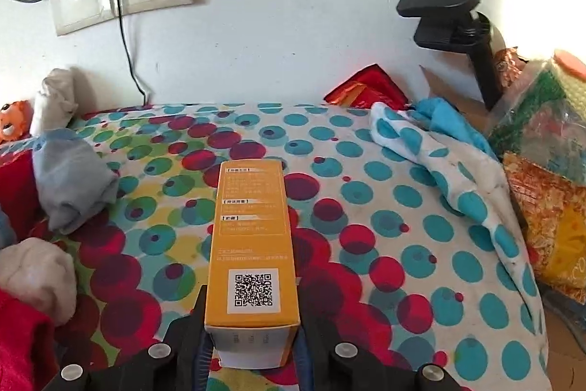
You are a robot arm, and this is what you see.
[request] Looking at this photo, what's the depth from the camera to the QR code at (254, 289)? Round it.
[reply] 4 in
